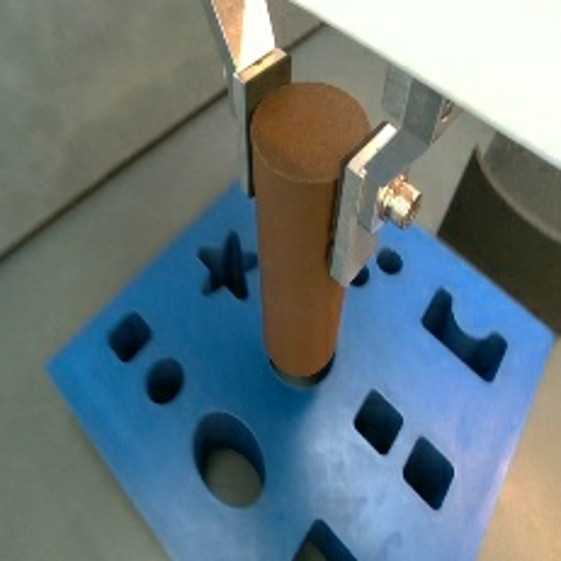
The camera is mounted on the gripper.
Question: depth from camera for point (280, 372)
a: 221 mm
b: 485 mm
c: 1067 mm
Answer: a

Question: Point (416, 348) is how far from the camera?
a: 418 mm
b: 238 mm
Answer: b

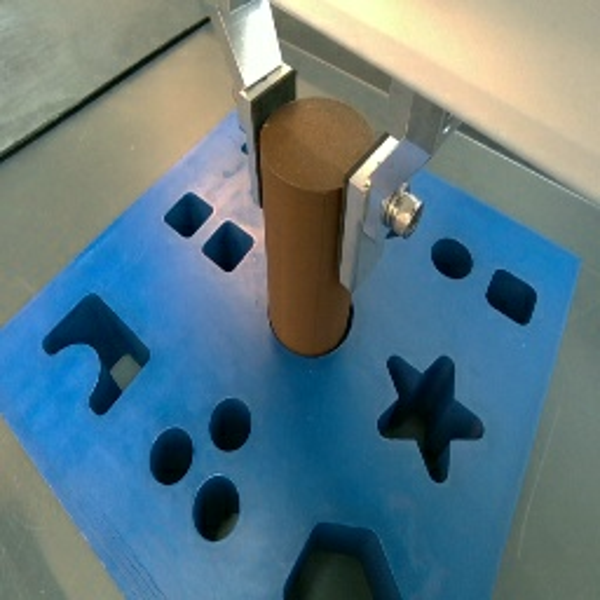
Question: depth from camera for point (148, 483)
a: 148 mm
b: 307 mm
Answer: a

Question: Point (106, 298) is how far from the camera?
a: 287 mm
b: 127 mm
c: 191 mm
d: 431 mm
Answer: c

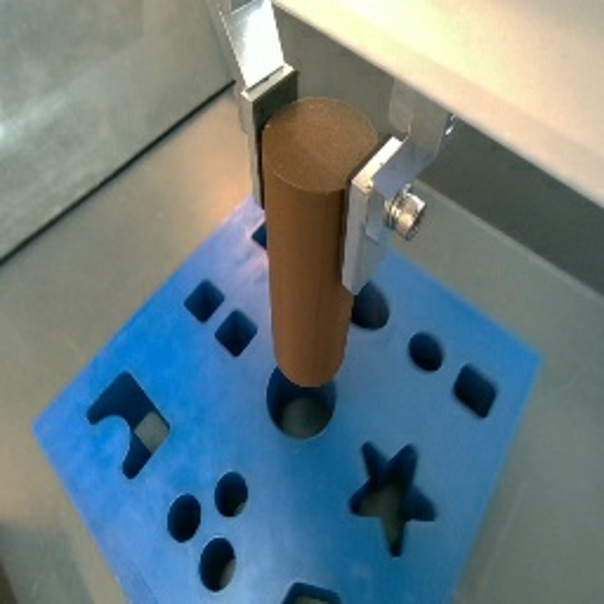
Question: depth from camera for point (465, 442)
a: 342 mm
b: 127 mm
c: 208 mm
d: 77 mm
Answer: c

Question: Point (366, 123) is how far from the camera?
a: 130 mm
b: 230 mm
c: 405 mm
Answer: a

